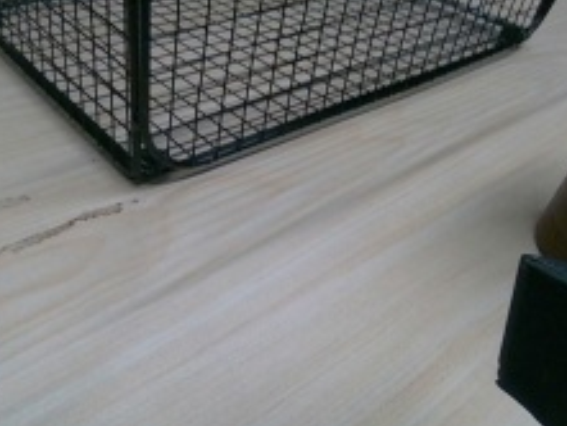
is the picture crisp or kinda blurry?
a bit soft and blurry
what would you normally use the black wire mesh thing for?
it's normally used for holding or storing small items.
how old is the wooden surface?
can't tell its age from a photo.
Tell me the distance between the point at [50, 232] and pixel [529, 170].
22.9 centimetres
